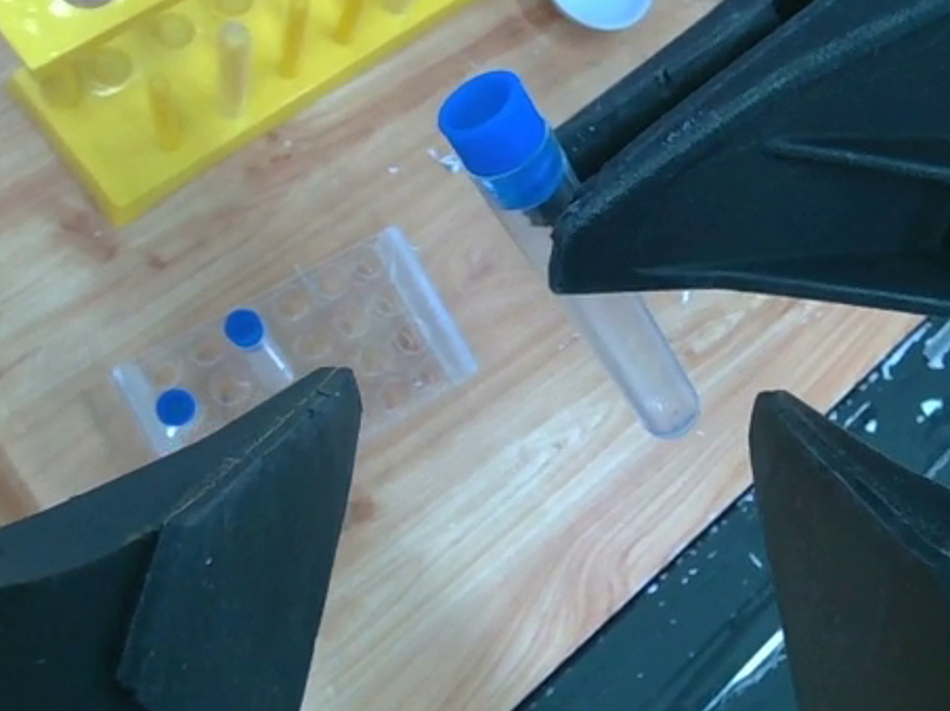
Q: lateral offset of the small blue-capped tube @ (244, 326) from the end effector's fingertips. Round it. Tell me briefly.
Answer: Close to 0.11 m to the left.
Tell me whether the jaws would still fall short of the small blue-capped tube @ (244, 326) once pushed 0.23 m along their axis.
Answer: nope
